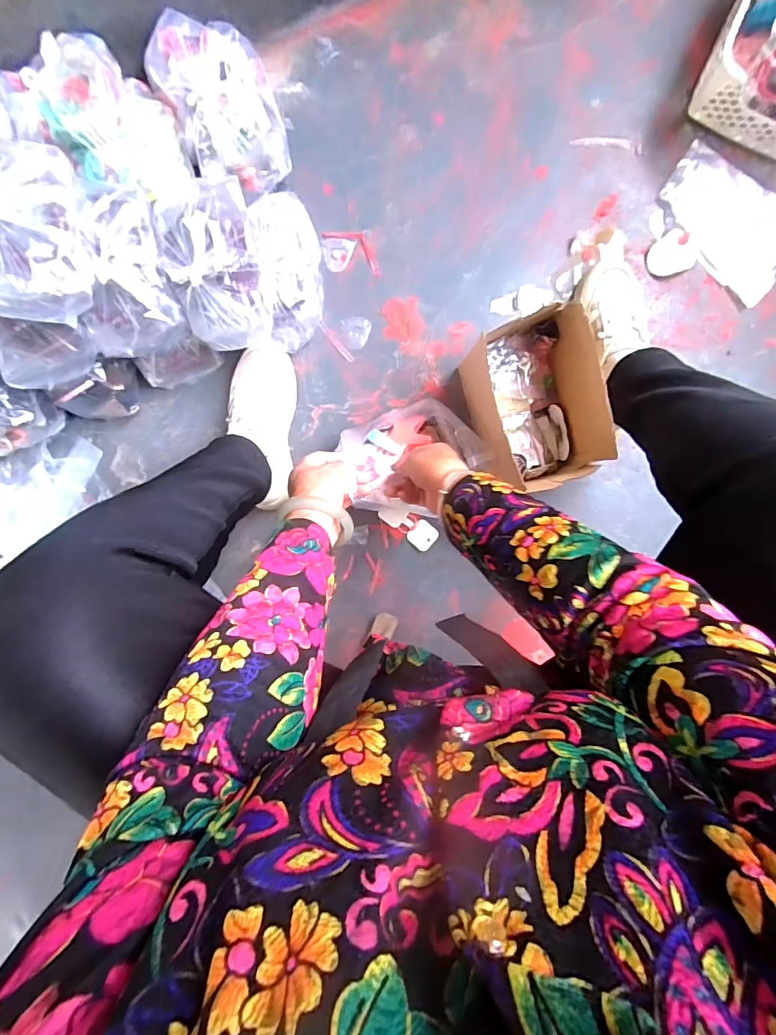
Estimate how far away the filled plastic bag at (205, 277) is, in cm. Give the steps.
Opposite edges: (195, 179), (241, 349)
Real span ≈ 21.1 cm
Apparent span = sqrt((241 - 195)^2 + (349 - 179)^2) = 176 px
Focal length ≈ 450 px
Depth = focal length * real span / apparent span = 450 * 21.1 / 176 = 53.9 cm
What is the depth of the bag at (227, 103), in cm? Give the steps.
Opposite edges: (170, 10), (271, 191)
Real span ≈ 27.0 cm
Apparent span = sqrt((271 - 170)^2 + (191 - 10)^2) = 207 px
Depth = focal length * real span / apparent span = 450 * 27.0 / 207 = 58.7 cm
